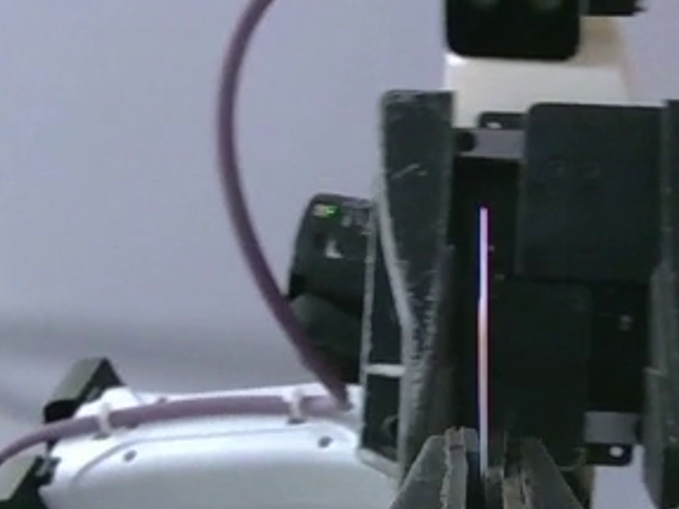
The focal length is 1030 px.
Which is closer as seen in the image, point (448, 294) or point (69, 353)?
point (448, 294)

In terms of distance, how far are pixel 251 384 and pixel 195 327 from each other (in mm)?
63

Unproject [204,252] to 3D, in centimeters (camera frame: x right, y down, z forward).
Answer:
(-9.8, -0.3, 80.7)

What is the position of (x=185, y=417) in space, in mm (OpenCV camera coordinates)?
(-66, 72, 478)

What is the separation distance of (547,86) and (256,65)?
0.462 meters

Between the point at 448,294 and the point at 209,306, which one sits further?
the point at 209,306

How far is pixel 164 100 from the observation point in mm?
762

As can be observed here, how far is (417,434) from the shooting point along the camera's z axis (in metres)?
0.210

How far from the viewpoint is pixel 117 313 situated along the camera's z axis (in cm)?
84.8

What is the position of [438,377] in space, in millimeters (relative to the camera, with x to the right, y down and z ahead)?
(22, 26, 218)

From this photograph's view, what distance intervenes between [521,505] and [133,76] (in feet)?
2.276

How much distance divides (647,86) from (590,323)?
0.439m

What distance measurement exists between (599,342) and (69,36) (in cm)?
57.8

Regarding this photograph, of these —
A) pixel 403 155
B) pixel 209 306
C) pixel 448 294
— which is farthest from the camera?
pixel 209 306

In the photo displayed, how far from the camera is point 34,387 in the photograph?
89.5 cm

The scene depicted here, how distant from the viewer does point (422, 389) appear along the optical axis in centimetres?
21.4

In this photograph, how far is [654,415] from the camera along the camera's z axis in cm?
21.3

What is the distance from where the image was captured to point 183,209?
795mm

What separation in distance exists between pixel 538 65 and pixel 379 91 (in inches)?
16.72

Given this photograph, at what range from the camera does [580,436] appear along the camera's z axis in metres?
0.273

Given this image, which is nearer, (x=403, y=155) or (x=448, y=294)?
(x=448, y=294)

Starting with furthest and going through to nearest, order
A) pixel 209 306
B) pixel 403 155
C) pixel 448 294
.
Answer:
pixel 209 306 → pixel 403 155 → pixel 448 294

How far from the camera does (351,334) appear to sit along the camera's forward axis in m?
0.375
